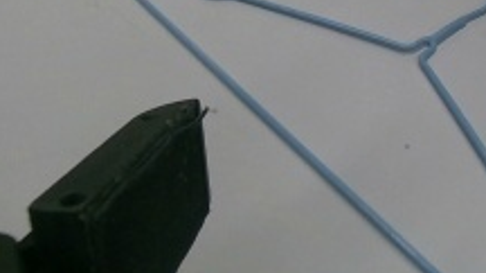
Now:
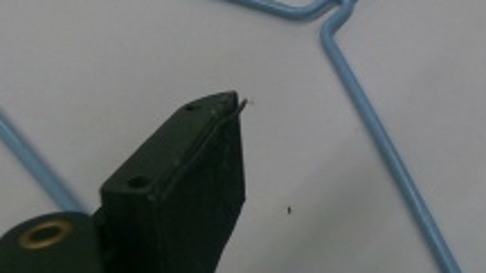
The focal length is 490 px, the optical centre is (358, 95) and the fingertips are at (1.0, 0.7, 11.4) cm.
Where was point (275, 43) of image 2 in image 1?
[391, 64]
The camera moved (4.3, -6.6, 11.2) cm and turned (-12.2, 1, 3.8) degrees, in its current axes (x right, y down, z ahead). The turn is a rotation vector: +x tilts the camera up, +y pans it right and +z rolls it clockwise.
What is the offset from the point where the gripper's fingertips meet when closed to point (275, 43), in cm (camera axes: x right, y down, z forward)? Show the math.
Same point in image 1: (391, 64)
Lens distortion: small
Without the rotation = (391, 64) rotated by (12.2, -1, -3.8) degrees = (378, -46)
Parallax in x = 378 - 275 = 103 px
Pixels from centre = 378 - 358 = 20 px
Depth = (focal length × move right - pixels from centre × move ahead) / parallax = (490 × 4.3 - 20 × 11.2) / 103 = (2107 - 224) / 103 = 1883 / 103 = 18.3 cm
Right of the camera = (x - centre x) × depth / focal length = (275 - 358) × 18.3 / 490 = -3.1 cm
Down from the camera = (y - centre y) × depth / focal length = (43 - 95) × 18.3 / 490 = -1.9 cm
From the fingertips = (right, down, depth) - fingertips = (-3.1, -1.9, 18.3) - (1.0, 0.7, 11.4) = (-4.1, -2.6, 6.9) cm
Between the fingers? no
